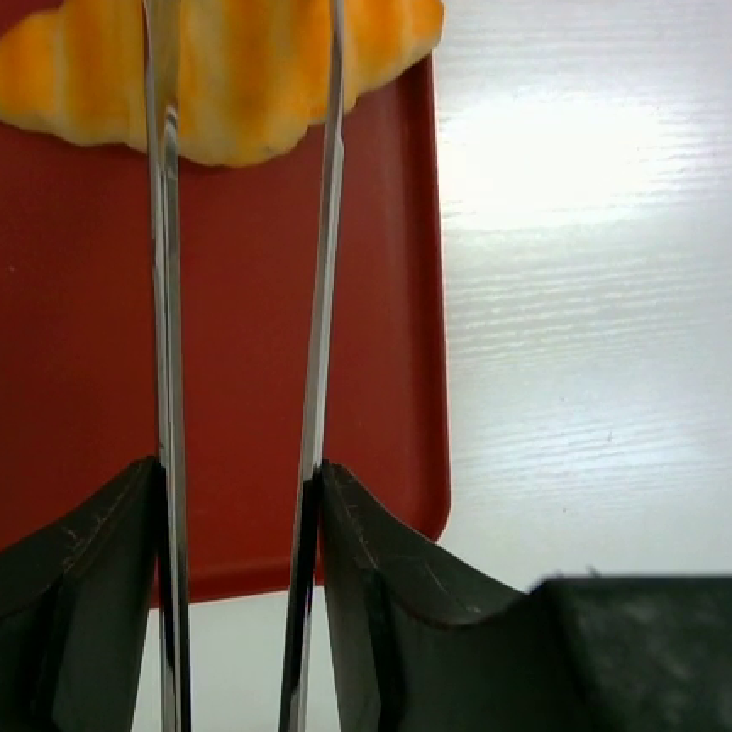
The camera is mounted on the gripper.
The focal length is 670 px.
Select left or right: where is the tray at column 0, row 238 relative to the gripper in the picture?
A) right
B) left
B
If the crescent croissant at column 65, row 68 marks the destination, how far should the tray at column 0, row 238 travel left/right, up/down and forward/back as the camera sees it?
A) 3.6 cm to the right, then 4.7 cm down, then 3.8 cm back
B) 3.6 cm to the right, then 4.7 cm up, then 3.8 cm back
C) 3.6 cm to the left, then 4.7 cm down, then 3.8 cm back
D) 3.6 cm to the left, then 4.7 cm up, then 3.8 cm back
B
